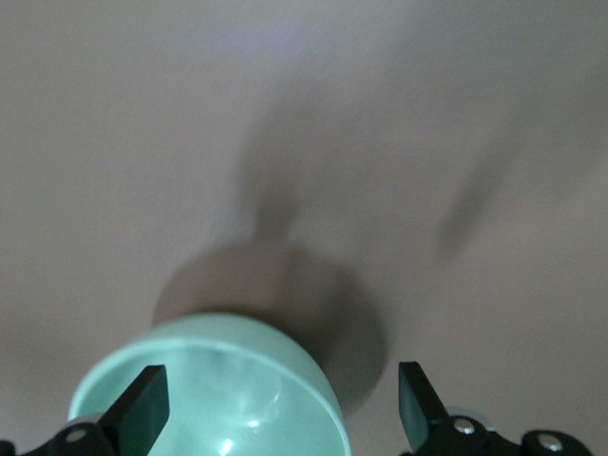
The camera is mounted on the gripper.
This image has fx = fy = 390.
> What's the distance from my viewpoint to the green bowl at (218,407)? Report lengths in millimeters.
234mm
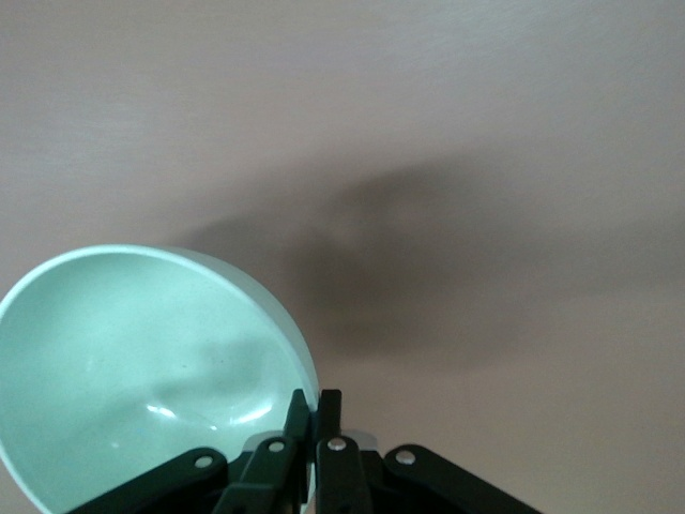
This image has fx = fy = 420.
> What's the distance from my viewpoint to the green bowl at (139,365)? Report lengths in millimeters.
204mm
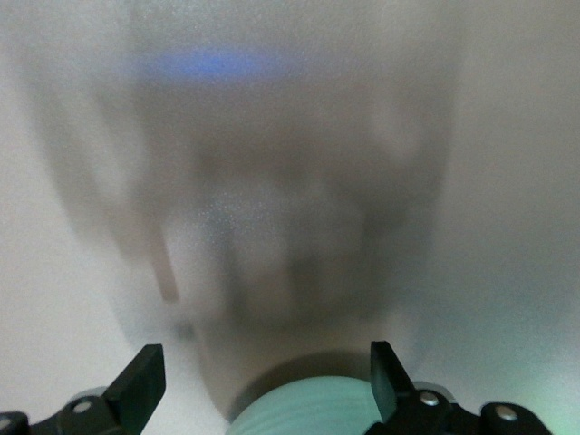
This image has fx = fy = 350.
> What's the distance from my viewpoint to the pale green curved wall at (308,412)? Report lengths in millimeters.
170mm
